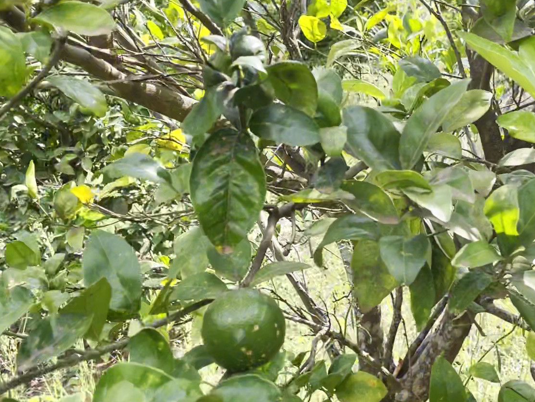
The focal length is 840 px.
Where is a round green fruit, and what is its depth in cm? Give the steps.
Position in the image: (243, 330)
Edges: (205, 348), (282, 310)
Size in the image = sqrt((282 - 205)**2 + (348 - 310)**2) = 86 px
True size ~ 7.1 cm
Distance from the camera = focal length * true size / size in the image = 840 * 7.1 / 86 = 69.3 cm
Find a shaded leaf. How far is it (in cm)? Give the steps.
Position in the image: (228, 187)
Edges: (224, 252), (230, 129)
Size in the image = sqrt((230 - 224)**2 + (252 - 129)**2) = 123 px
True size ~ 9.2 cm
Distance from the camera = focal length * true size / size in the image = 840 * 9.2 / 123 = 62.8 cm
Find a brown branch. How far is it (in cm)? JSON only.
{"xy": [80, 357], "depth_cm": 66.3}
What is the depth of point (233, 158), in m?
0.631
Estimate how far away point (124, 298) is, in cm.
74.1
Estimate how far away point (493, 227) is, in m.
0.702
